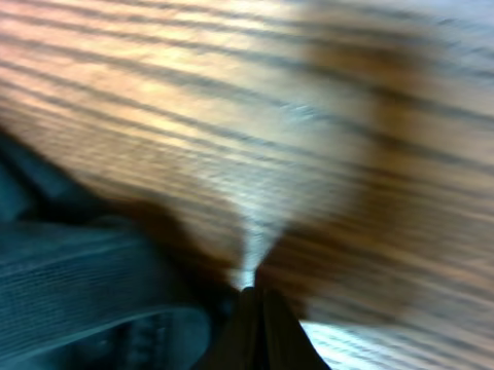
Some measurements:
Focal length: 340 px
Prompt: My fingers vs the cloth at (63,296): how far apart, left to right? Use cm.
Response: 4.7 to the left

